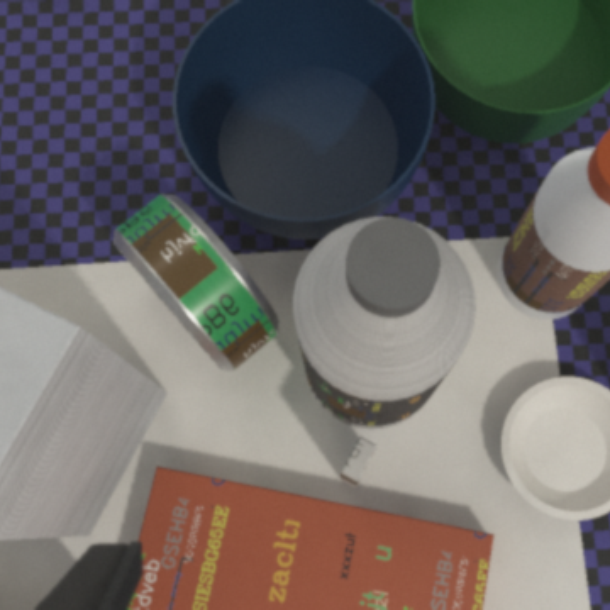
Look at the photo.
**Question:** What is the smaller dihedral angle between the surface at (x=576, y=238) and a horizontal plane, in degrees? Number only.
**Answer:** 68

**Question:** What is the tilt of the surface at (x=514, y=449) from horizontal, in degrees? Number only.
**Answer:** 50

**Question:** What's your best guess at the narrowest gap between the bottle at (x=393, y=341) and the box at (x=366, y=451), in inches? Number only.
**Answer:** 0.4

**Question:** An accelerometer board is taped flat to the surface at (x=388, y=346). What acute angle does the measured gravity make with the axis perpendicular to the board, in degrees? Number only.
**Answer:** 58

